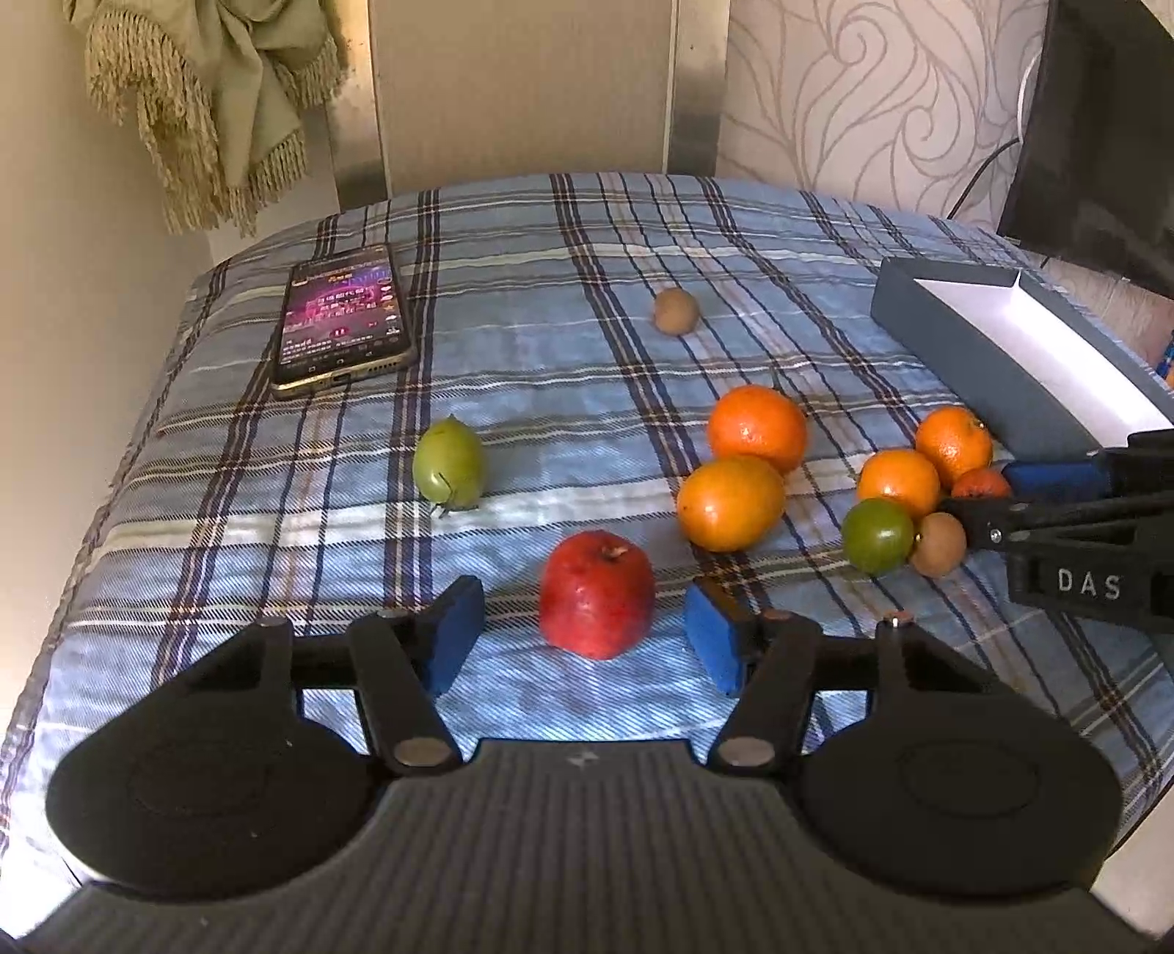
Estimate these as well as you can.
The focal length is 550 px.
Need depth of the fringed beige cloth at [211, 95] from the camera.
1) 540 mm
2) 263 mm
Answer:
2
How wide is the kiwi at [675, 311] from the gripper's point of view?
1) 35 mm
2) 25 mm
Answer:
2
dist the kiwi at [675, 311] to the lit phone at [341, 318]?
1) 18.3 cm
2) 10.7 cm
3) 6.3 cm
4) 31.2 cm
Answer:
1
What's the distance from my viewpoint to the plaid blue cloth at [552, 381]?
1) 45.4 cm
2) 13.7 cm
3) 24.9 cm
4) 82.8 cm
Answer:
3
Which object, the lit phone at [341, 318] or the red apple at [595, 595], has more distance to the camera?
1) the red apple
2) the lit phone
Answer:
2
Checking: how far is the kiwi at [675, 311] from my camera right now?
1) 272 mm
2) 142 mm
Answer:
1
